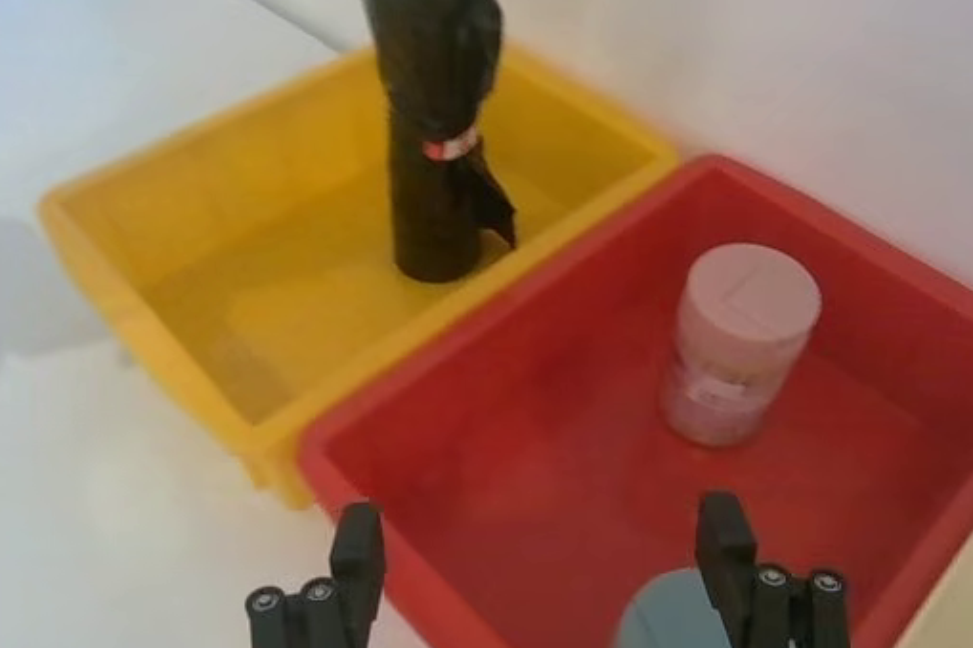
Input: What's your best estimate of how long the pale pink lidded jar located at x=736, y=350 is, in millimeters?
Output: Somewhere around 88 millimeters.
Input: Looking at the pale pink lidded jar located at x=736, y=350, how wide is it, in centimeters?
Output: That'd be about 4.7 centimeters.
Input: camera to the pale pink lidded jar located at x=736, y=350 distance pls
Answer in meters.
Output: Maybe 0.276 meters.
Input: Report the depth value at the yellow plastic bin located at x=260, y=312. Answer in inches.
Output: 14.8 inches or so.
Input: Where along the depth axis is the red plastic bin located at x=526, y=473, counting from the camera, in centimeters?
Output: Estimated at 32.4 centimeters.
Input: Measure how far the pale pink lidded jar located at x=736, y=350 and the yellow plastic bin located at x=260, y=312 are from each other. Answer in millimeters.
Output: Close to 232 millimeters.
